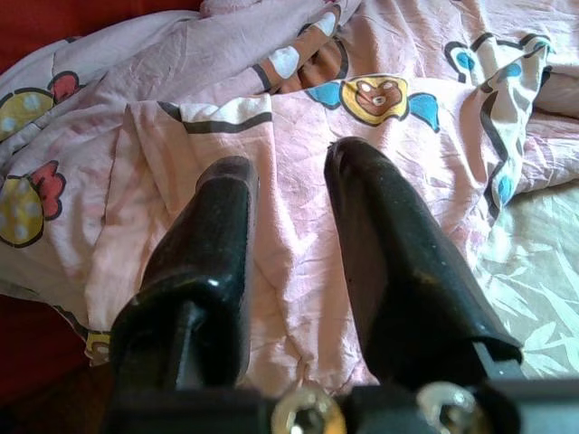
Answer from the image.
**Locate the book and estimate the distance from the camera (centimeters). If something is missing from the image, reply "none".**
none

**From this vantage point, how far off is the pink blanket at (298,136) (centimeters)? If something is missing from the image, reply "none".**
30.8

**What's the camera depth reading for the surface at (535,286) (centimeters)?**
33.9

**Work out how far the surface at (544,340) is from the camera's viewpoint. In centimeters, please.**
31.0

